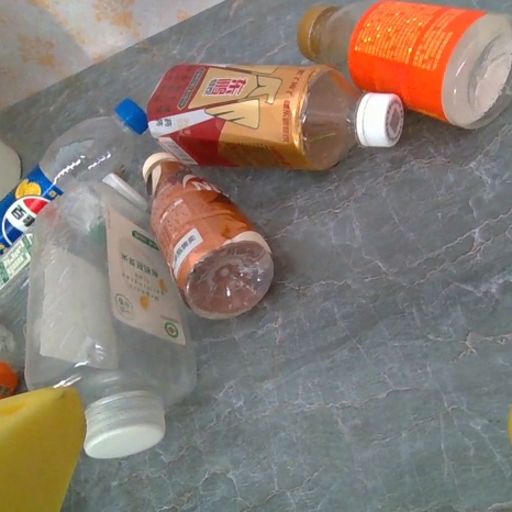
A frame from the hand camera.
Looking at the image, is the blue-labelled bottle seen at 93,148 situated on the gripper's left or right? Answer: left
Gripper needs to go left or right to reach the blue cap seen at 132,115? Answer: left
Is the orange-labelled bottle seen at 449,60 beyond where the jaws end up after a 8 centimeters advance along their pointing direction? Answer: yes
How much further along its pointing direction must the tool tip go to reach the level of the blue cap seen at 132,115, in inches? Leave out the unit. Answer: 12.4
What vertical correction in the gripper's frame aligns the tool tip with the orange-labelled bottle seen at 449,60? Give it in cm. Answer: 6.2 up
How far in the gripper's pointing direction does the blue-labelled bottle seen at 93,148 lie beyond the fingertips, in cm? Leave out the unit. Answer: 29.7
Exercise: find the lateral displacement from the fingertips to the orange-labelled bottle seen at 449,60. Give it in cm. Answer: 7.7 to the right
